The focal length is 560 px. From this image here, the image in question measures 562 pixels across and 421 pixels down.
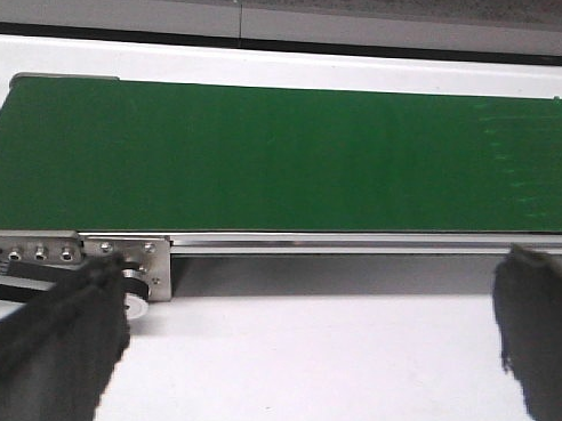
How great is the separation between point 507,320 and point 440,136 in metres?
0.334

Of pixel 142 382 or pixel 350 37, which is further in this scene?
pixel 350 37

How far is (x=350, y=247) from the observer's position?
14.32 inches

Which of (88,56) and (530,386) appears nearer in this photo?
(530,386)

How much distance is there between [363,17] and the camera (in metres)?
0.580

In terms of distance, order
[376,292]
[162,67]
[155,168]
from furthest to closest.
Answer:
[162,67]
[376,292]
[155,168]

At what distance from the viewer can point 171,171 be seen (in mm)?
381

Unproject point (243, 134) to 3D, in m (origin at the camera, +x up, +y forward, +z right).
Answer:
(0.056, 0.411, -0.027)

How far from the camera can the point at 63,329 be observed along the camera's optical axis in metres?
0.089

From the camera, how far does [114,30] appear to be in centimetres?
59.4

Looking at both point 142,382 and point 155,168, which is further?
point 155,168

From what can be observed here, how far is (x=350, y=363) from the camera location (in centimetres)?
37.4

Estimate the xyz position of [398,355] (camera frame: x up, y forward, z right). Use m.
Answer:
(-0.096, 0.380, 0.078)

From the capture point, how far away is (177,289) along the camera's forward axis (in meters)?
0.403

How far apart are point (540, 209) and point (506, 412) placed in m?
0.134

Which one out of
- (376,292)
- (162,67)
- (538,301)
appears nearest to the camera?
(538,301)

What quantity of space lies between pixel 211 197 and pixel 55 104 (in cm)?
14.7

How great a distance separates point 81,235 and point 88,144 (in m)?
0.080

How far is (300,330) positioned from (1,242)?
19.2 cm

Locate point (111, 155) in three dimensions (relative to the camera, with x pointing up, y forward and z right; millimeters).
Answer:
(38, 387, -115)

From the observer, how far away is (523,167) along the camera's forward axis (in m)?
0.407

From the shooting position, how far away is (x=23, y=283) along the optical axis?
34.9 cm
